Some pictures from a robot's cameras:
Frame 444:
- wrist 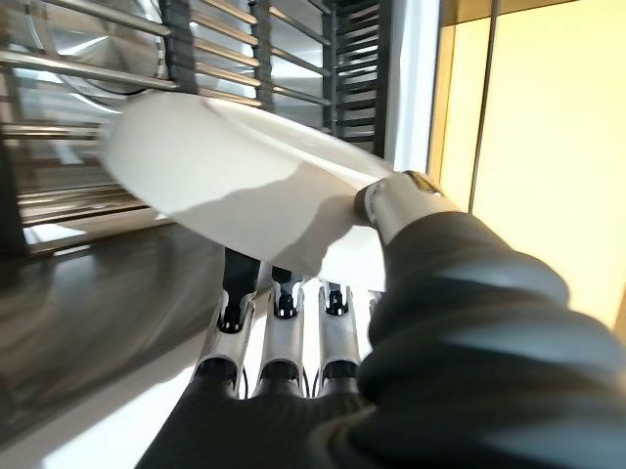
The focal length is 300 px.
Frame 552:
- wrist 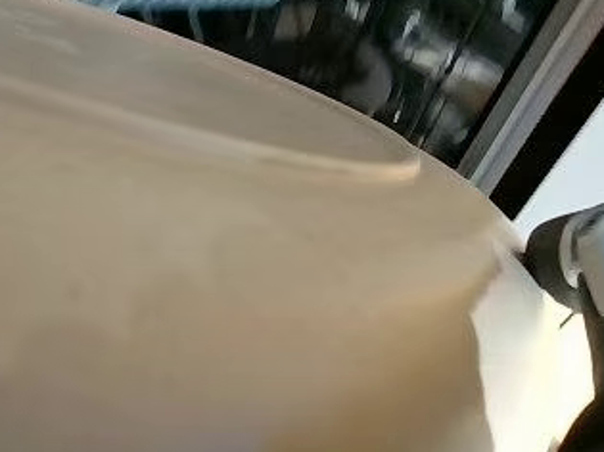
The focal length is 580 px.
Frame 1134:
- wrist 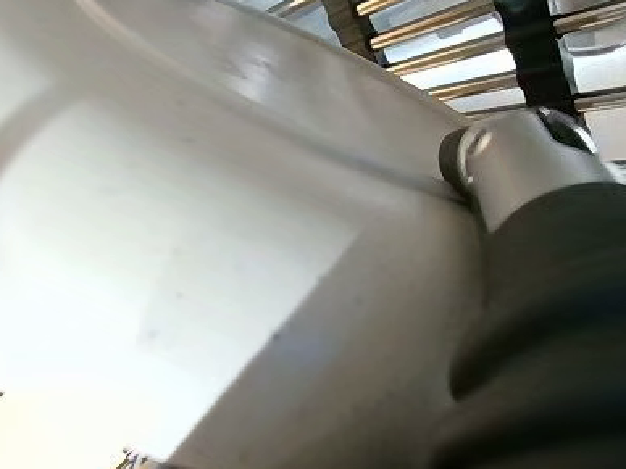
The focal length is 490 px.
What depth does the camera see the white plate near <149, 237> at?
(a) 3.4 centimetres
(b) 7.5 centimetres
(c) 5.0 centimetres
b
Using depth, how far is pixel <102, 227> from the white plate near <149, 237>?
0.7 centimetres.
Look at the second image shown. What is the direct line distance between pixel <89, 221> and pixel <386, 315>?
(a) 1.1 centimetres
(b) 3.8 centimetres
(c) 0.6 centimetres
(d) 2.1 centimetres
b
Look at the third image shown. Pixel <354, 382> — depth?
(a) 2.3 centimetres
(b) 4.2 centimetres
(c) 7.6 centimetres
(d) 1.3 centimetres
c
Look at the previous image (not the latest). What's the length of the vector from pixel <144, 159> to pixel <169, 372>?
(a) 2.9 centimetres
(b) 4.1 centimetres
a
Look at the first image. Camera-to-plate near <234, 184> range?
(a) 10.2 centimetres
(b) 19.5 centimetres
a
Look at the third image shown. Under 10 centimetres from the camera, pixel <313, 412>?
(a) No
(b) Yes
b
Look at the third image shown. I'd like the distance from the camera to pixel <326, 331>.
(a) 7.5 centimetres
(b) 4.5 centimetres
a
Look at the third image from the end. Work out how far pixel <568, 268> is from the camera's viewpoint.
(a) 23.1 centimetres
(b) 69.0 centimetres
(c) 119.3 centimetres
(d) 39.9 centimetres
d
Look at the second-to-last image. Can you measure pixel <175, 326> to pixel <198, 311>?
0.3 centimetres.
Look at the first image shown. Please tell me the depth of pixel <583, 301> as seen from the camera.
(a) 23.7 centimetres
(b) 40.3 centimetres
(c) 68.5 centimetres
b
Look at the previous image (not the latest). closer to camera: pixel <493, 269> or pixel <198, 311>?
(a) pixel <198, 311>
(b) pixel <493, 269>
a
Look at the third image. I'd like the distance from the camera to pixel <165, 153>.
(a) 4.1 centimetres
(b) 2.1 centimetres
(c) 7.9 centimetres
c
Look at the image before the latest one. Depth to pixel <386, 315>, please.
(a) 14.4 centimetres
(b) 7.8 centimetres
b
